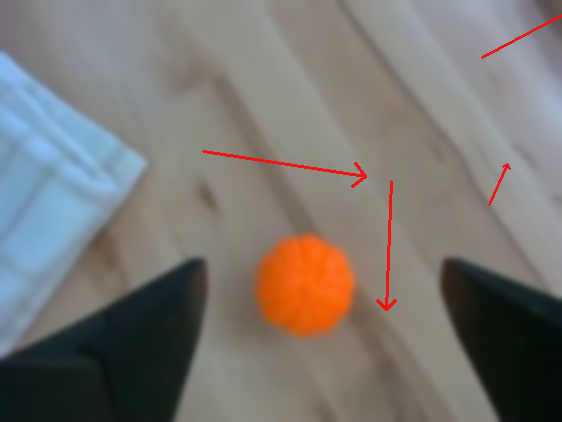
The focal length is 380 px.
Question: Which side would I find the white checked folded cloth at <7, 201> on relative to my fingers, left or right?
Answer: left

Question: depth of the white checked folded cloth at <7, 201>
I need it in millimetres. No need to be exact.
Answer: 191

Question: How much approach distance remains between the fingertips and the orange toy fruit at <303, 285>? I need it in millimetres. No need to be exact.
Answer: 65

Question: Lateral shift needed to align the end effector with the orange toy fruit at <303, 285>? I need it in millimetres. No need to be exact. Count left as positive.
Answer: 9

